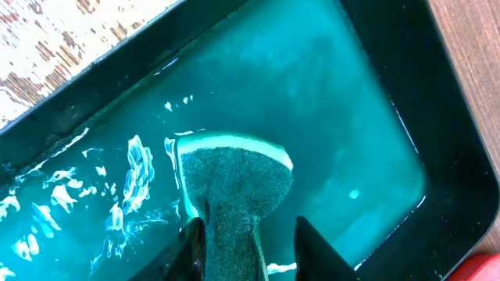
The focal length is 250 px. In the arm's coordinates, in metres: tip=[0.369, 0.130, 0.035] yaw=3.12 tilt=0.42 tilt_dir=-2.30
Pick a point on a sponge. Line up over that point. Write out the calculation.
Sponge: pixel (235, 167)
Going straight down, the gripper lands at: (235, 210)
Gap right in the picture ≈ 0.000 m
Gap up in the picture ≈ 0.020 m
Picture right, in the arm's axes = (cos(yaw), sin(yaw)) = (cos(3.12), sin(3.12)) = (-1.000, 0.022)
Picture up, in the arm's axes = (-sin(yaw), cos(yaw)) = (-0.022, -1.000)
Move = gap right × picture right + gap up × picture up = 0.000 × (-1.000, 0.022) + 0.020 × (-0.022, -1.000) = (0.000, -0.020) m
Goal = tip + move = (0.369, 0.130) + (0.000, -0.020) = (0.369, 0.110) m
Distance to move = √(0.000² + (-0.020)²) = 0.02000 m
Lined up before the move (within 0.02 m)? 0.02000 ≥ 0.02, so no
